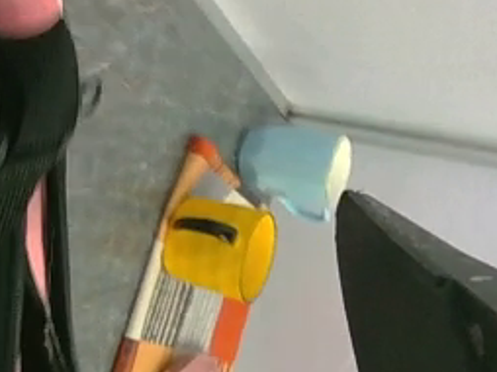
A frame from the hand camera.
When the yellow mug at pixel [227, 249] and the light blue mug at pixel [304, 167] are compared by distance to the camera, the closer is the yellow mug.
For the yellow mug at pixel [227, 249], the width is 11.2 cm.
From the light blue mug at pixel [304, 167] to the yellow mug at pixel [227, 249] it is 17.7 cm.
